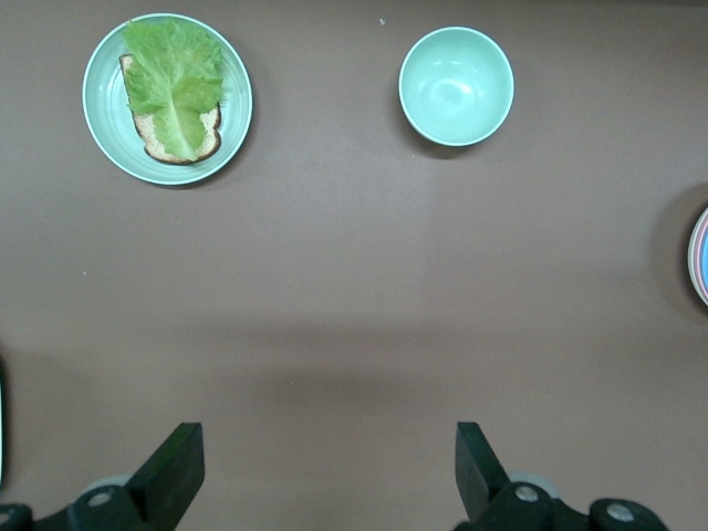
At what distance from the camera does the spot at (115,207) appear? Report lengths in inches.

Looks like 21.3 inches.

Which of the spot at (486,466) and the spot at (553,298) is the camera farther from?

That's the spot at (553,298).

How far does the spot at (246,34) sit from the spot at (486,466)? Report lengths in inches.

Roughly 22.3 inches in a straight line.

